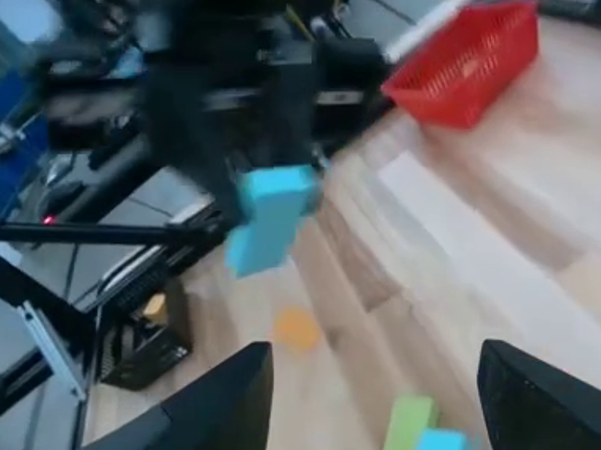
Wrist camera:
Reading the photo as a north-up map, which of the orange block at pixel (298, 331) or the green block at pixel (412, 413) would you reach first when walking in from its northern edge?
=> the orange block
Suppose a toss meant for the green block at pixel (412, 413) hit the orange block at pixel (298, 331) instead. Did it go wide to the left or right of the target, as seen by the camera?
=> left
If objects are stored in an array ordered by image column, with index 0 at the left, which gets the last index: the green block at pixel (412, 413) or the orange block at pixel (298, 331)?
=> the green block
